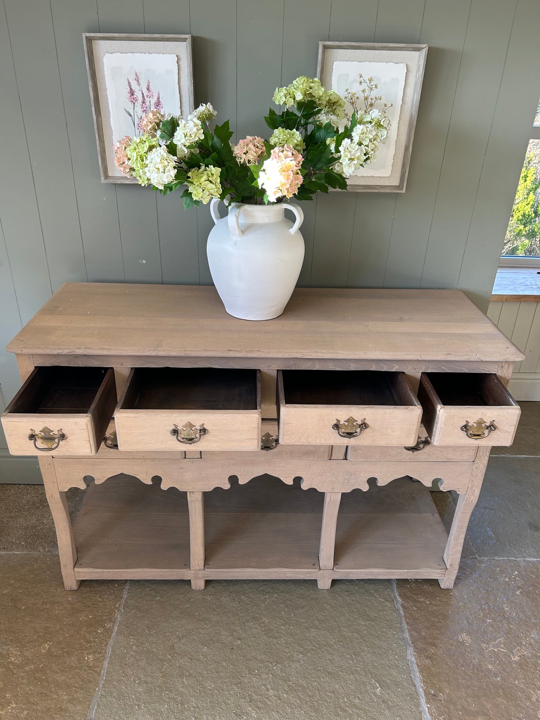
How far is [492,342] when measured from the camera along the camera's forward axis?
1423 millimetres

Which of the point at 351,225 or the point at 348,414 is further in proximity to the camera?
the point at 351,225

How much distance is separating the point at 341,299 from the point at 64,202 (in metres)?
0.98

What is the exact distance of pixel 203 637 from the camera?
1.51 m

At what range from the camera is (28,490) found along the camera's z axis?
81.7 inches

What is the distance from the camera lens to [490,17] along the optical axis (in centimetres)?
151

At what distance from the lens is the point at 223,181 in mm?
1349

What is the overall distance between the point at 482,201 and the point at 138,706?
1.83m

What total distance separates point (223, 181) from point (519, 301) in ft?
5.93

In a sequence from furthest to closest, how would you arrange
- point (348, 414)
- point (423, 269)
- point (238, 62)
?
point (423, 269) → point (238, 62) → point (348, 414)

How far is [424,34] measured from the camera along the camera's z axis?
1.53 meters

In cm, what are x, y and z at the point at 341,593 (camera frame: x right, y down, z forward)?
(23, 76, 167)

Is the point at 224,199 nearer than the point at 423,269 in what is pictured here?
Yes

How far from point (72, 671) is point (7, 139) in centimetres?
159

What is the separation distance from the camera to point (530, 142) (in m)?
2.45

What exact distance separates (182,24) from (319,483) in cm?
140

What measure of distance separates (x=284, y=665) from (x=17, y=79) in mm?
1894

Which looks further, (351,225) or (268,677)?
(351,225)

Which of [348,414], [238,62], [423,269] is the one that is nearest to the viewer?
[348,414]

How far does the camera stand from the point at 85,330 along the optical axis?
1406mm

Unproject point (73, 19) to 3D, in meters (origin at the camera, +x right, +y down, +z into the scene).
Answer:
(-0.57, -0.99, 1.50)

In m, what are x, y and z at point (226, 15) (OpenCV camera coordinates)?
(-0.13, -1.01, 1.50)

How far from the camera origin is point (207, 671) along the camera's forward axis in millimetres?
1420
